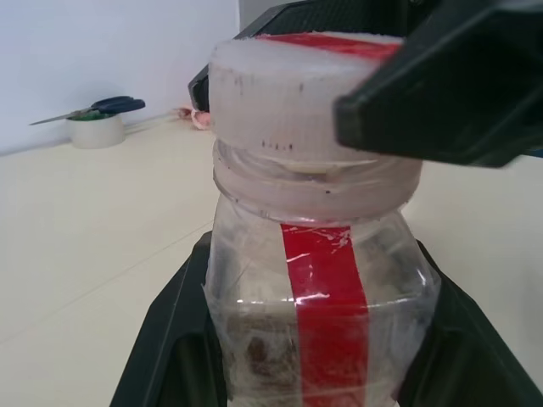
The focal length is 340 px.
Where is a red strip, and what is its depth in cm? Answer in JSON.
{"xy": [323, 271], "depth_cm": 5.8}
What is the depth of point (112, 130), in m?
0.55
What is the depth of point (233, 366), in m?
0.06
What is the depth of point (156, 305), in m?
0.06
